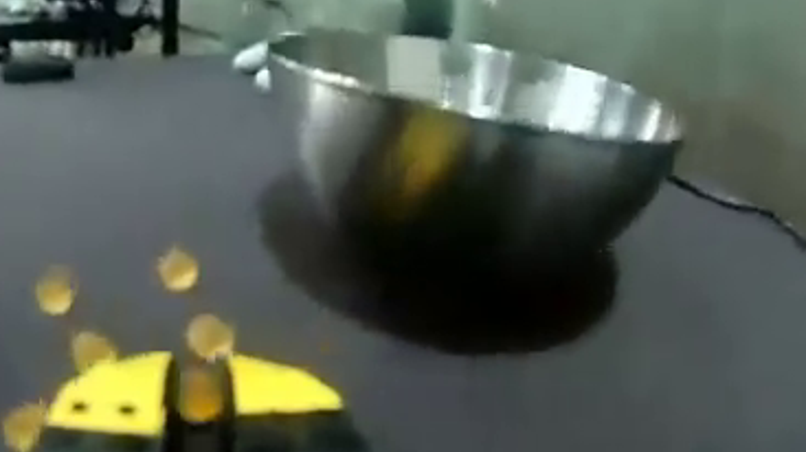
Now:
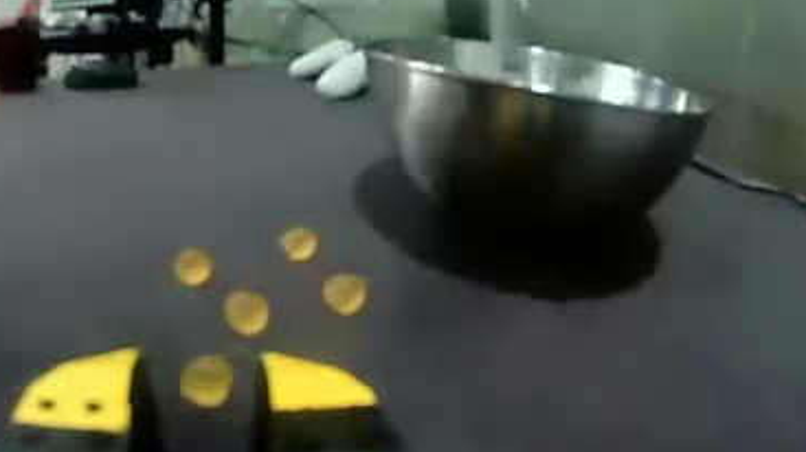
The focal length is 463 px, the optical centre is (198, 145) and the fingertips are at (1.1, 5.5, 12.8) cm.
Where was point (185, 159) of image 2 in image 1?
[90, 163]
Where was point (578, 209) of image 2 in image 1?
[514, 253]
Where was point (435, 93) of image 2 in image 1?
[341, 109]
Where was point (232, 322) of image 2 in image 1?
[78, 363]
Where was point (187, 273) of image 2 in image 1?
[48, 300]
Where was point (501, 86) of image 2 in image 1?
[422, 105]
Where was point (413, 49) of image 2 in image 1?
[339, 51]
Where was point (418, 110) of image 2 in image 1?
[321, 128]
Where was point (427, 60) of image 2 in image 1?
[338, 69]
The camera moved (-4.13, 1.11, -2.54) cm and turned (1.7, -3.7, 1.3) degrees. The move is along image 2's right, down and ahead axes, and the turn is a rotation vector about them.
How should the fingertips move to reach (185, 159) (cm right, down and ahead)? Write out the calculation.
In image 1: (90, 163)
Lens distortion: small
Without the rotation = (90, 163) rotated by (-1.7, 3.7, -1.3) degrees = (122, 179)
Parallax in x = 122 − 185 = -63 px
Pixels from centre = 122 − 198 = -76 px
Depth = (focal length × move right − pixels from centre × move ahead) / parallax = (463 × (-4.13) − (-76) × (-2.54)) / (-63) = (-1912.19 − 193.04) / (-63) = -2105.23 / (-63) = 33.4 cm
Right of the camera = (x − centre x) × depth / focal length = (185 − 198) × 33.4 / 463 = -0.9 cm
Down from the camera = (y − centre y) × depth / focal length = (159 − 145) × 33.4 / 463 = 1.0 cm
From the fingertips = (right, down, depth) − fingertips = (-0.9, 1.0, 33.4) − (1.1, 5.5, 12.8) = (-2.0, -4.5, 20.6) cm
Between the fingers? no
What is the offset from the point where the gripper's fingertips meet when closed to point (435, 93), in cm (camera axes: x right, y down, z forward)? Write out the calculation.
In image 1: (341, 109)
Lens distortion: too large to triangulate
Estimated depth ≈ 16.1 cm
Right of the camera ≈ 9.1 cm
Down from the camera ≈ -2.0 cm
From the fingertips = (right, down, depth) − fingertips = (9.1, -2.0, 16.1) − (1.1, 5.5, 12.8) = (8.0, -7.5, 3.3) cm
Between the fingers? no
